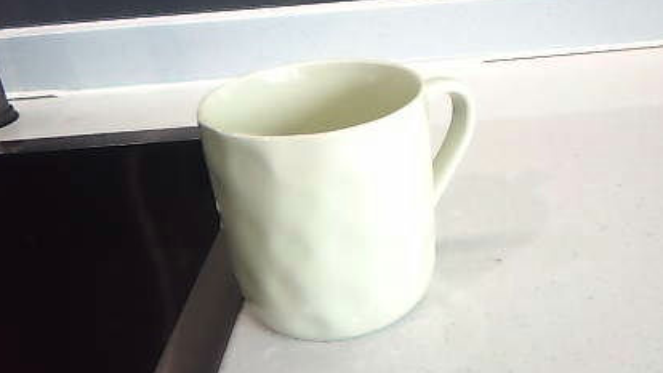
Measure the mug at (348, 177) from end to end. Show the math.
True size: about 11.7 cm
Edge pixels: (325, 63), (378, 327)
Size in the image = sqrt((378 - 325)^2 + (327 - 63)^2) = 269 px
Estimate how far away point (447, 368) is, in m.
0.273
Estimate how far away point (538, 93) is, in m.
0.524
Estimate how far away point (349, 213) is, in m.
0.264
